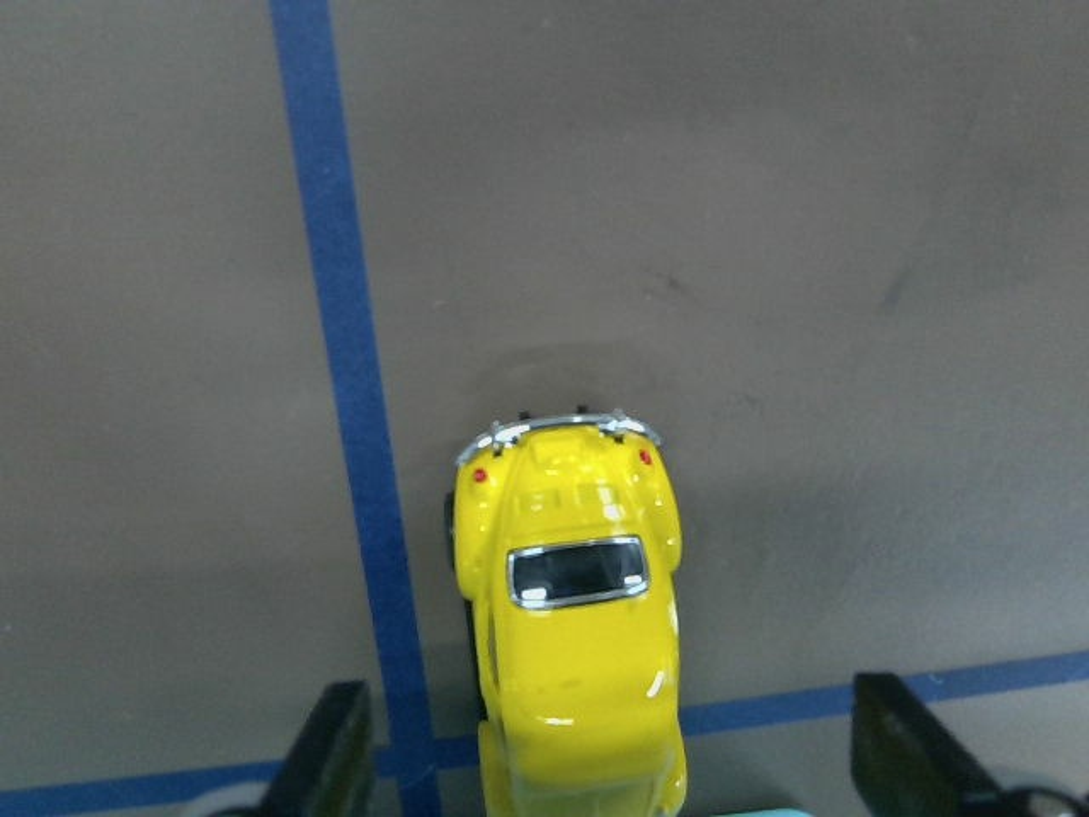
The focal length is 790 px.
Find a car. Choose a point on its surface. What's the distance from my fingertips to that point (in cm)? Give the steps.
Where the fingertips would meet: at (606, 693), depth ~ 16.0 cm
Car: at (562, 509), depth ~ 15.0 cm
Ahead = object depth - fingertip depth = 15.0 - 16.0 = -1.0 cm
Right of the fingertips ~ -0.9 cm
Down from the fingertips ~ -3.8 cm
Total distance = sqrt(ahead**2 + right**2 + down**2) = sqrt((-1.0)**2 + (-0.9)**2 + (-3.8)**2) = 4.0 cm
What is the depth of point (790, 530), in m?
0.187
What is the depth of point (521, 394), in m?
0.169
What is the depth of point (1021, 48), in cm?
15.4
